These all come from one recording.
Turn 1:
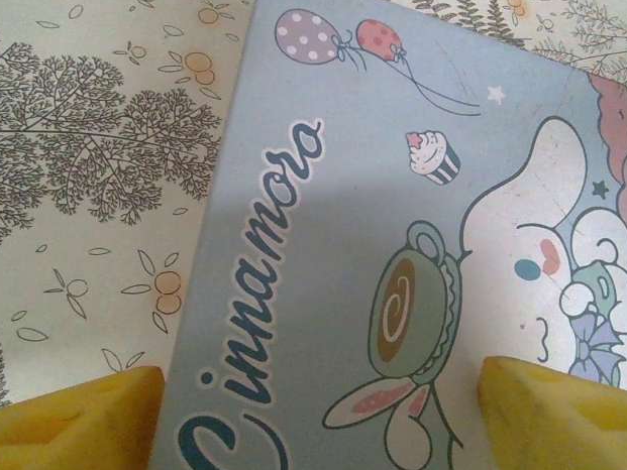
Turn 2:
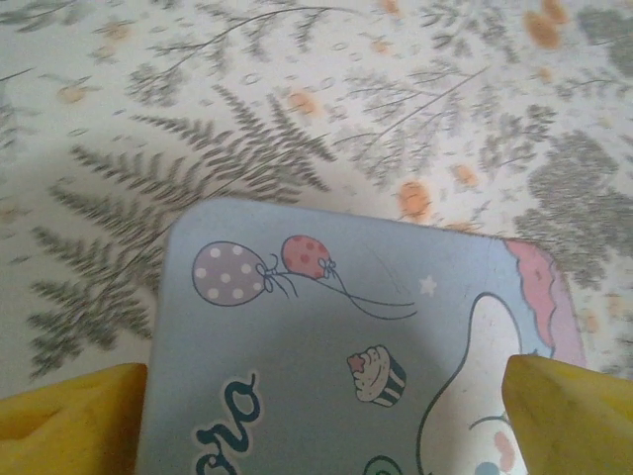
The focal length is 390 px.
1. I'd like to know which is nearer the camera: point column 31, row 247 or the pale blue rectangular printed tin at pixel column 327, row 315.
pale blue rectangular printed tin at pixel column 327, row 315
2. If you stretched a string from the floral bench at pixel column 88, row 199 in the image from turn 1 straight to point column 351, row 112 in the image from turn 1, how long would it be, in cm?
11.2
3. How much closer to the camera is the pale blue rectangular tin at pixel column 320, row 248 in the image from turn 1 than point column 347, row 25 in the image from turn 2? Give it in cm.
15.6
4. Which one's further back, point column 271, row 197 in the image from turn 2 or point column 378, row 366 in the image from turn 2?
point column 271, row 197 in the image from turn 2
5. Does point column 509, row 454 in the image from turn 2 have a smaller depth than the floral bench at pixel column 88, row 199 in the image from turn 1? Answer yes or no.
yes
